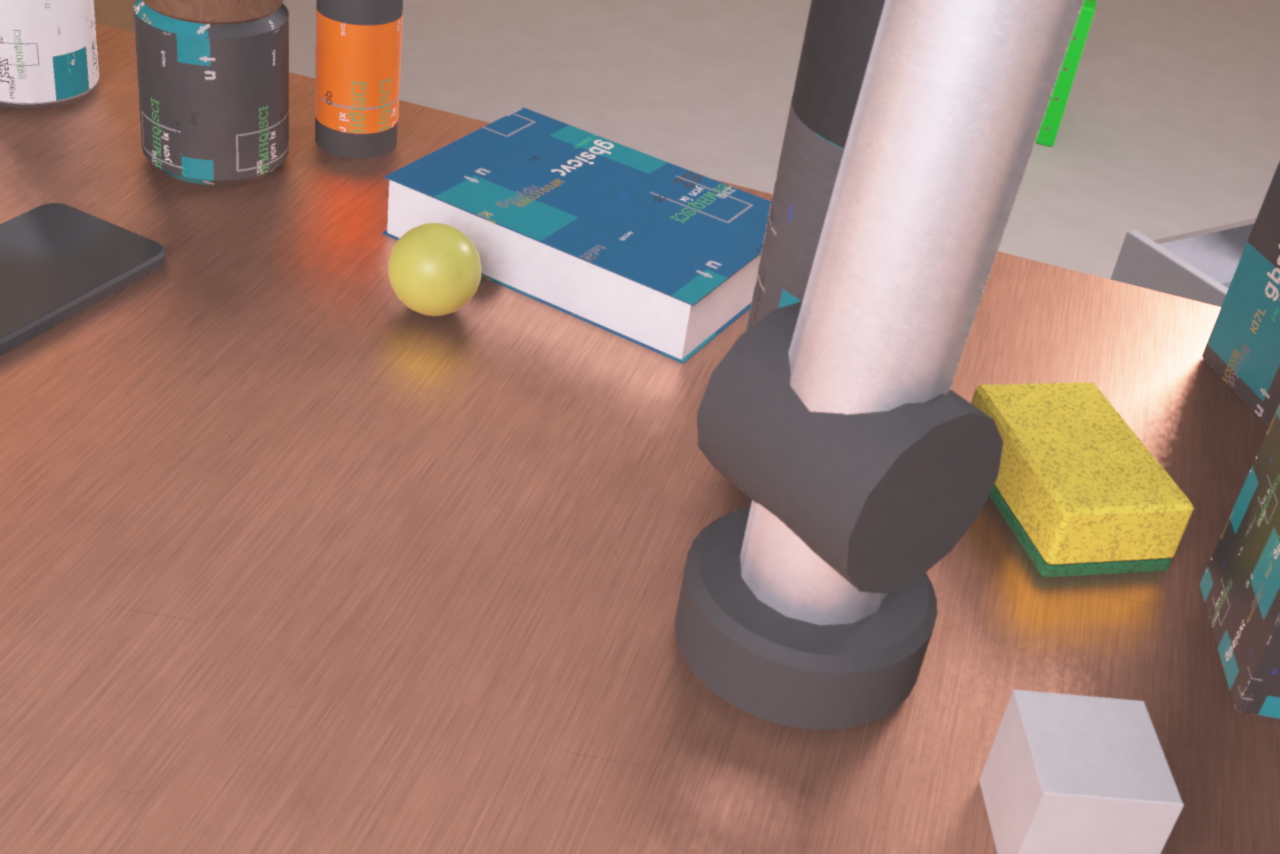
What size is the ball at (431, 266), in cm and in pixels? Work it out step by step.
Physical size ≈ 4.2 cm
Endpoints: (401, 236), (467, 302)
Size in pixels = √((467 - 401)² + (302 - 236)²) = 93 px
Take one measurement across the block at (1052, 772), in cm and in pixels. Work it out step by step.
Physical size ≈ 6.3 cm
Endpoints: (982, 772), (1170, 772)
Size in pixels = 1170 - 982 = 188 px
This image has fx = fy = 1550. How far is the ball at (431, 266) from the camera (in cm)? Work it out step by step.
Distance from the camera = focal length × physical size / size in pixels = 1550 × 4.2 / 93 = 70.0 cm
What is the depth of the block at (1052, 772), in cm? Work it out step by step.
Distance from the camera = focal length × physical size / size in pixels = 1550 × 6.3 / 188 = 51.9 cm
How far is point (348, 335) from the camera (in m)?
0.702
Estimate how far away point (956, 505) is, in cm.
50.8
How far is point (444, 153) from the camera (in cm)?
79.4
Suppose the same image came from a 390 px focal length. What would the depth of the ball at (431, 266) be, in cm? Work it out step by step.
Distance from the camera = focal length × physical size / size in pixels = 390 × 4.2 / 93 = 17.6 cm
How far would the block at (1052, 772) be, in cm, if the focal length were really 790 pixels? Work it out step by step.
Distance from the camera = focal length × physical size / size in pixels = 790 × 6.3 / 188 = 26.5 cm
